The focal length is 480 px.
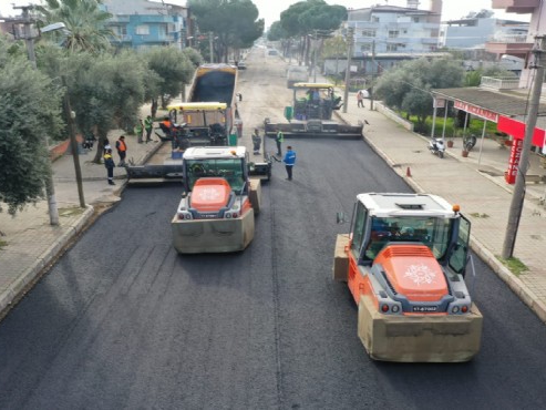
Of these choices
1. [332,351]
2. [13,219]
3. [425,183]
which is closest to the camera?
[332,351]

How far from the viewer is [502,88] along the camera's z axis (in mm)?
26822

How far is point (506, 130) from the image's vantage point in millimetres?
19261

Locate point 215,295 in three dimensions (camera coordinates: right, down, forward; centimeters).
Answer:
(-127, 198, 1045)

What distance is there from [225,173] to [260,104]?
30.6m

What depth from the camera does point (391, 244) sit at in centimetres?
888

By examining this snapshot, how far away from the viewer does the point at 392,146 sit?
25.9 meters

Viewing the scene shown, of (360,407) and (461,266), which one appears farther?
(461,266)

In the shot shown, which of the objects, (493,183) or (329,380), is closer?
(329,380)

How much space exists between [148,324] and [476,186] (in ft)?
47.5

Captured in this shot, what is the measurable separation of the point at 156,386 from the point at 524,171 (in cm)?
943

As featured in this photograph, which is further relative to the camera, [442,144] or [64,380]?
[442,144]

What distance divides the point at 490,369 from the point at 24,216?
13.6 m

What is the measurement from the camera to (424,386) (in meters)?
7.65

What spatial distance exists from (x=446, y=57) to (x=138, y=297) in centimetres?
2924

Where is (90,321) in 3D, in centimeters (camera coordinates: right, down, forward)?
(-364, 233, 945)

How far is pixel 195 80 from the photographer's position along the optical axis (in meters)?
28.8

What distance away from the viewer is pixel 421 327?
7.70 m

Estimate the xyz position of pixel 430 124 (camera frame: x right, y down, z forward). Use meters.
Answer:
(10.75, -5.49, 32.82)

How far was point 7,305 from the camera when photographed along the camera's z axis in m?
10.1

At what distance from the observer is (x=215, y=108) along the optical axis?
1991 centimetres

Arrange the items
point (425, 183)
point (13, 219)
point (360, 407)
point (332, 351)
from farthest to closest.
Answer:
1. point (425, 183)
2. point (13, 219)
3. point (332, 351)
4. point (360, 407)

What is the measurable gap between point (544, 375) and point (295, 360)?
13.5ft
